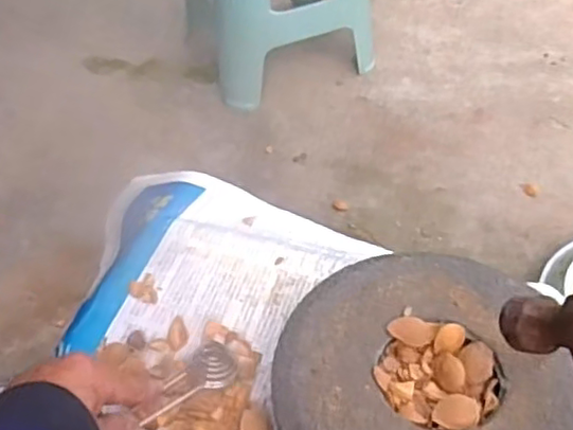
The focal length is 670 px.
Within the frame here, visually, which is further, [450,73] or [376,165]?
[450,73]

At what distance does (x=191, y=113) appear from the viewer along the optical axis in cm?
138.0

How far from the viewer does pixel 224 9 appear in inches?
48.65

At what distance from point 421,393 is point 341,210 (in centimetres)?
75.6

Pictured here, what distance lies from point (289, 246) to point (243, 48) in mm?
792

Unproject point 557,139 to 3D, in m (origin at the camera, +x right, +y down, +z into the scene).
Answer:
(0.513, -0.146, 1.314)

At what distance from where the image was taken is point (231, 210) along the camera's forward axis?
638 millimetres

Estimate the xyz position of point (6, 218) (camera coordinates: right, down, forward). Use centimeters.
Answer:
(-51.3, 0.7, 121.0)

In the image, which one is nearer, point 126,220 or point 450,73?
point 126,220

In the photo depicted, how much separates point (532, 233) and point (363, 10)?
1.787ft

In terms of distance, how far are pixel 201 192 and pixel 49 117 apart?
2.786 feet

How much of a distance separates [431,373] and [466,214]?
0.773 meters

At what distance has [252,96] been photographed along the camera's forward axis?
135.7cm

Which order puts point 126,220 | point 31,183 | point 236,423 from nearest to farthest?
1. point 236,423
2. point 126,220
3. point 31,183

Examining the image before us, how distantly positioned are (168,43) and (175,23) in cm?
5.0

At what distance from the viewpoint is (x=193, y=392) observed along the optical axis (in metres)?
0.482

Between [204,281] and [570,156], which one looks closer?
[204,281]

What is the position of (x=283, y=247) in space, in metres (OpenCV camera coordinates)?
(-0.003, 0.027, 0.579)

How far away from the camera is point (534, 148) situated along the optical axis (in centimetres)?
129.5

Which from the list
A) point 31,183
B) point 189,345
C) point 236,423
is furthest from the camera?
point 31,183

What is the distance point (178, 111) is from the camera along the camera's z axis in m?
1.386

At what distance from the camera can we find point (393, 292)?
0.479 m

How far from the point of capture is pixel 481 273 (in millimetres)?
486
